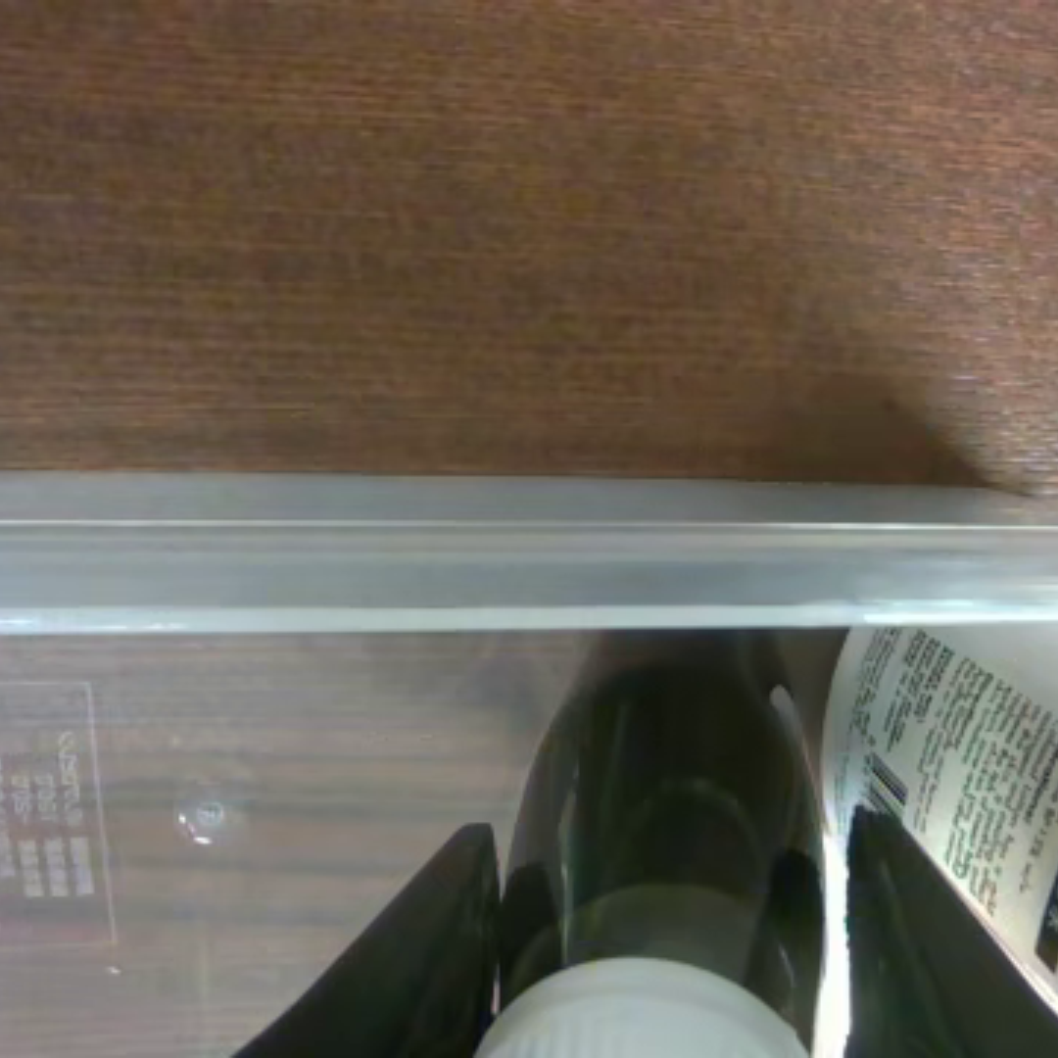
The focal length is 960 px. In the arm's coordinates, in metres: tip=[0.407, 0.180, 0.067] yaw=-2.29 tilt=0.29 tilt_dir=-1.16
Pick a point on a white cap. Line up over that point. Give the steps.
White cap: at (621, 1009)
Going straight down, the gripper lands at: (633, 875)
Error right in the image ≈ -0.004 m
Error up in the image ≈ 0.006 m (measured in the arm's xy plane; from this camera angle, the point appears below the landing spot)
Image right, in the arm's axes = (cos(yaw), sin(yaw)) = (cos(-2.29), sin(-2.29)) = (-0.659, -0.752)
Image up, in the arm's axes = (-sin(yaw), cos(yaw)) = (0.752, -0.659)
Move = error right × image right + error up × image up = -0.004 × (-0.659, -0.752) + 0.006 × (0.752, -0.659) = (0.007, -0.001) m
New position = tip + move = (0.407, 0.180) + (0.007, -0.001) = (0.414, 0.179) m
Distance to move = √(0.007² + (-0.001)²) = 0.007 m
Lined up already (within 0.02 m)? 0.007 < 0.02, so yes
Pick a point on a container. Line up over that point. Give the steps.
Container: at (263, 659)
Going straight down, the gripper lands at: (633, 875)
Error right in the image ≈ -0.055 m
Error up in the image ≈ 0.001 m
Image right, in the arm's axes = (cos(yaw), sin(yaw)) = (cos(-2.29), sin(-2.29)) = (-0.659, -0.752)
Image up, in the arm's axes = (-sin(yaw), cos(yaw)) = (0.752, -0.659)
Move = error right × image right + error up × image up = -0.055 × (-0.659, -0.752) + 0.001 × (0.752, -0.659) = (0.037, 0.041) m
New position = tip + move = (0.407, 0.180) + (0.037, 0.041) = (0.444, 0.221) m
Distance to move = √(0.037² + 0.041²) = 0.055 m
Lined up already (within 0.02 m)? 0.055 ≥ 0.02, so no
